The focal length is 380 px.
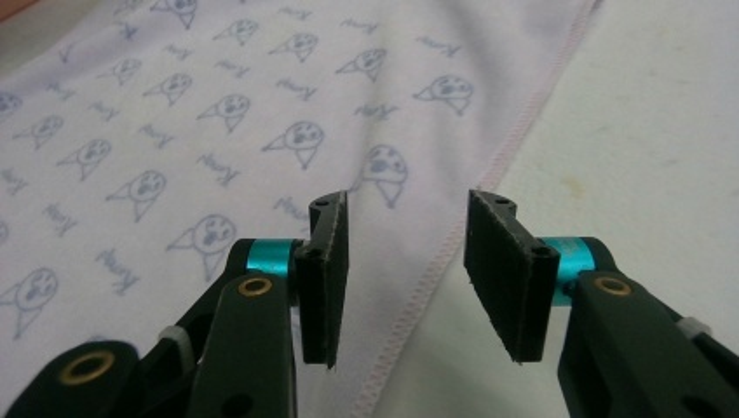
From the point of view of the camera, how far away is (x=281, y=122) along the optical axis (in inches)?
7.49

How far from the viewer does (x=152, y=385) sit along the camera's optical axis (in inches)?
2.28

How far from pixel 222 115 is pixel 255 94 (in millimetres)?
21

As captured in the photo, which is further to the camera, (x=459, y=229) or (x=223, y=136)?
(x=223, y=136)

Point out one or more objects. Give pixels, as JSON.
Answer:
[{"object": "stitched hem", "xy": [488, 183]}]

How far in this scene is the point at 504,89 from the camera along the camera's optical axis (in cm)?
17.5

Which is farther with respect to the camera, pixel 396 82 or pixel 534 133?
pixel 396 82

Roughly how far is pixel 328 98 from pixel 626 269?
14.8 centimetres

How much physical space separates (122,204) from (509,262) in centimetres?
17.7

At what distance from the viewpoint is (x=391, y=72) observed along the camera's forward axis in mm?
197

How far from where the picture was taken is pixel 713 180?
132 mm

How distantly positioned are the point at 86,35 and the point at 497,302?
357 millimetres

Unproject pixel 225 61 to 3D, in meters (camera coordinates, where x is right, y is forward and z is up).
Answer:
(-0.088, 0.232, 0.090)

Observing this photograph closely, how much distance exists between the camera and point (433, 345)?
0.388 feet

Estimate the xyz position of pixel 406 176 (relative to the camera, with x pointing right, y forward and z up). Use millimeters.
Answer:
(16, 157, 13)

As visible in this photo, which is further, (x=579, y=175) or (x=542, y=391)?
(x=579, y=175)

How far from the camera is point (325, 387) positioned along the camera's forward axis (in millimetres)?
117

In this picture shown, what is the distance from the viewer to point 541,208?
0.452 feet
